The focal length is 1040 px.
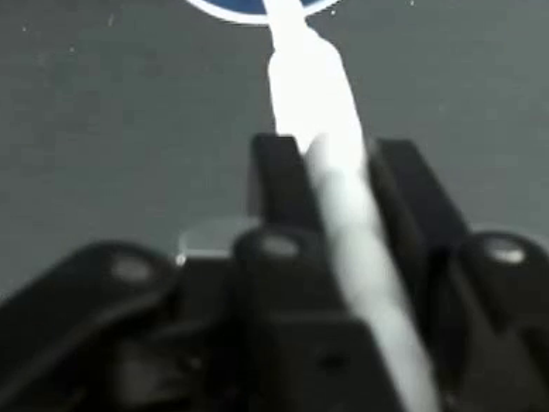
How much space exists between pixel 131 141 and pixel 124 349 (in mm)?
520

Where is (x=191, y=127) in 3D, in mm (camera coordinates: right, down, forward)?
(-51, -48, 626)

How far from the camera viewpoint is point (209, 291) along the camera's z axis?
12.8cm

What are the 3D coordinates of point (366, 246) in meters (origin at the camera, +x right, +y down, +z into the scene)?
(0.013, 0.005, 0.150)

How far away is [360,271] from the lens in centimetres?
14.6

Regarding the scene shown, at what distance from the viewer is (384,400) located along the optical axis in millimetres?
97

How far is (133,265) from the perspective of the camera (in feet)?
0.394

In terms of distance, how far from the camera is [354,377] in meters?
0.099

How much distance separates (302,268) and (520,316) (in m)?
0.025

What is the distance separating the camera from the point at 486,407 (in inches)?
4.78

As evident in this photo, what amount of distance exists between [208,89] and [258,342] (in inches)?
20.31

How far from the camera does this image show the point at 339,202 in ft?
0.513

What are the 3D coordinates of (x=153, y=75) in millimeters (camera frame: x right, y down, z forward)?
(-72, -77, 603)

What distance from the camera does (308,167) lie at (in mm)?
166

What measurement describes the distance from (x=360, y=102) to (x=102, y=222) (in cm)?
17.8

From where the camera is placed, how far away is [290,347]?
103mm

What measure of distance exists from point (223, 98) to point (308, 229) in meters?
0.488
